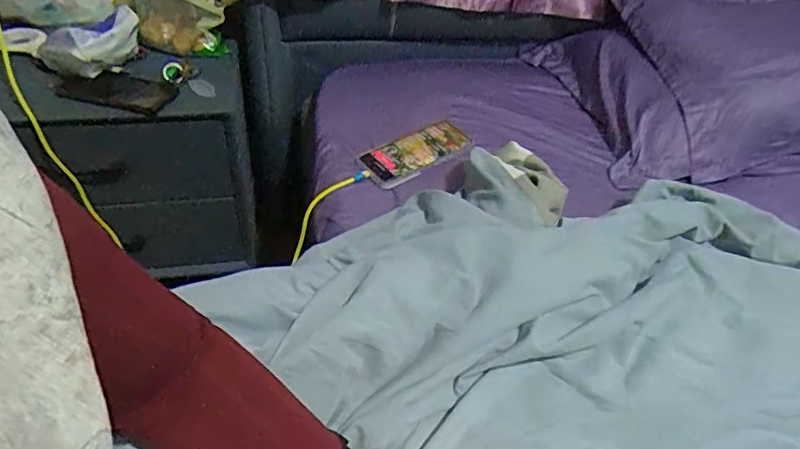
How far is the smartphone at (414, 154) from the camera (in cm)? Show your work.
Edge pixels: (369, 175), (466, 135)
Physical size across the line of sight ≈ 15.6 cm
Apparent size = √((466 - 369)² + (175 - 135)²) = 105 px
Focal length ≈ 550 px
Depth = focal length · physical size / apparent size = 550 · 15.6 / 105 = 81.7 cm
